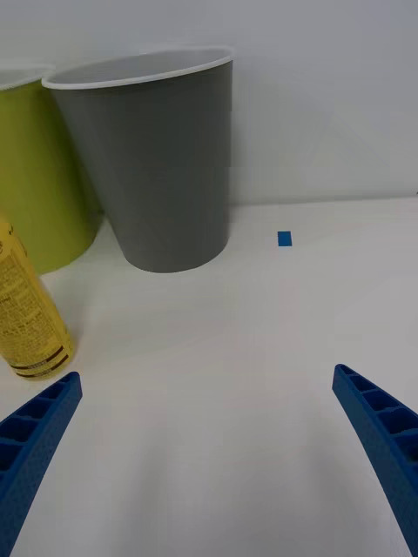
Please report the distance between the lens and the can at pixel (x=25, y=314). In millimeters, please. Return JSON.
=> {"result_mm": 291}
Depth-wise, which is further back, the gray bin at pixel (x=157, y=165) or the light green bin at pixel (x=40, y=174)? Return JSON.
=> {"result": "light green bin"}
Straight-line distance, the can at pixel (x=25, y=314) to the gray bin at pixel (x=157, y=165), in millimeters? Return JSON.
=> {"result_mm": 189}
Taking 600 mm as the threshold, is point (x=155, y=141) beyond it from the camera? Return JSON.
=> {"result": false}
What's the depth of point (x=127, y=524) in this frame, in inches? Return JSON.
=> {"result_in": 9.4}
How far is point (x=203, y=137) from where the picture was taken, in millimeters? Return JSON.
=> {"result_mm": 347}
